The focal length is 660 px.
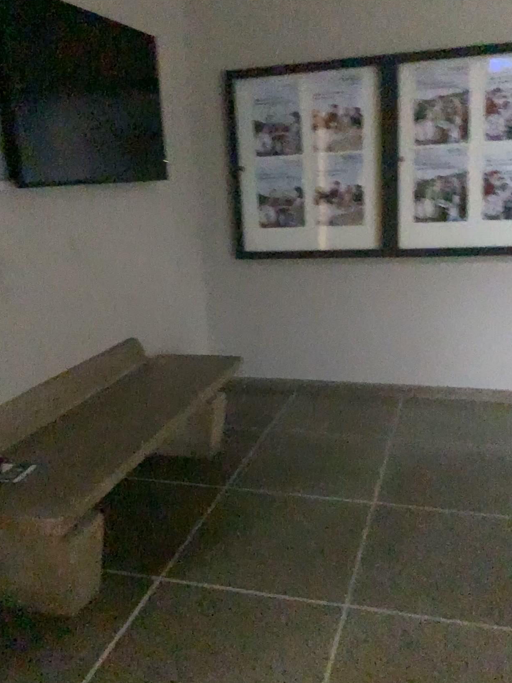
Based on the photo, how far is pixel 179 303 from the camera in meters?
3.97

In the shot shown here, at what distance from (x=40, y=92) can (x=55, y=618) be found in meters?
1.89

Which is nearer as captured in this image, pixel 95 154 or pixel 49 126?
pixel 49 126

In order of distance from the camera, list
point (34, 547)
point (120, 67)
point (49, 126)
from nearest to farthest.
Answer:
point (34, 547) < point (49, 126) < point (120, 67)

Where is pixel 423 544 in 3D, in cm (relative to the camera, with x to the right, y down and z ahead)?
(64, 77, 252)

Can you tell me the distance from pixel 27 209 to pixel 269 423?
1.81 m

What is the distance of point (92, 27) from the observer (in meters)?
2.81

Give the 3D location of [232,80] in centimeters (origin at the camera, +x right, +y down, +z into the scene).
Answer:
(-15, -159, 394)

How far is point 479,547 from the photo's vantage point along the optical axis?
8.13ft

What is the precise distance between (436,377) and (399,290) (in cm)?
58

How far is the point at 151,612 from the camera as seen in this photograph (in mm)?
2221

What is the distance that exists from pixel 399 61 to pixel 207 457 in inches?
95.0

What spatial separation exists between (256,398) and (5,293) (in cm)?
199

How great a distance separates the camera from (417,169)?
12.3 feet

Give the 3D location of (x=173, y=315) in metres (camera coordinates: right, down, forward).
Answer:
(-0.49, -0.16, 3.90)

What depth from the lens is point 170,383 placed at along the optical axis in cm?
311

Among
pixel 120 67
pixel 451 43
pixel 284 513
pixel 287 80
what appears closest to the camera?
pixel 284 513

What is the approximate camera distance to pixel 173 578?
2398 mm

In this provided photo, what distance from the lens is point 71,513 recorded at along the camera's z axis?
2.04m

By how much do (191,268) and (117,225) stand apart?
891 mm

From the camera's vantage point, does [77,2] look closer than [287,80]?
Yes

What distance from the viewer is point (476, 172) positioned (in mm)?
3637

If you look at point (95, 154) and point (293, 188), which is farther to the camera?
point (293, 188)
